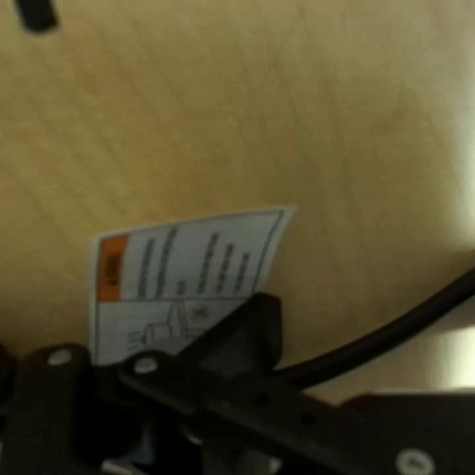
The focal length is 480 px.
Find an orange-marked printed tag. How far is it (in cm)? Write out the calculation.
Position in the image: (183, 276)
Edges: (92, 301), (267, 272)
Apparent size = sqrt((267 - 92)^2 + (301 - 272)^2) = 177 px
True size ≈ 4.8 cm
Distance = focal length * true size / apparent size = 480 * 4.8 / 177 = 13.0 cm
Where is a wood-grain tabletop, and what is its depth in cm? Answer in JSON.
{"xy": [268, 132], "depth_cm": 13.5}
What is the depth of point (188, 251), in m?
0.13
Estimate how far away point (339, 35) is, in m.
0.14
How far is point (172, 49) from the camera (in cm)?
12.4
